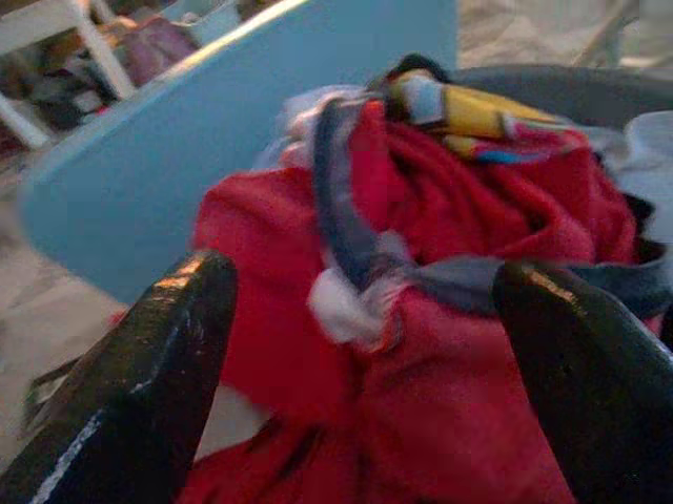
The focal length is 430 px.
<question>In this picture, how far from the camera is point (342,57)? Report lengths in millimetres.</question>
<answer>approx. 320 mm</answer>
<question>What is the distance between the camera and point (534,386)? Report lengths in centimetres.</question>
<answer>approx. 8.5 cm</answer>
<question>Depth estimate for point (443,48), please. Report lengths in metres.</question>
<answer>approx. 0.367 m</answer>
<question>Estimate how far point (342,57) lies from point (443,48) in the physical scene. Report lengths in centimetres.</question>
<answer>approx. 10.5 cm</answer>
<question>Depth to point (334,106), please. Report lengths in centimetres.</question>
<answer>approx. 17.9 cm</answer>
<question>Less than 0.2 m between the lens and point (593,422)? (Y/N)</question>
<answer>Y</answer>
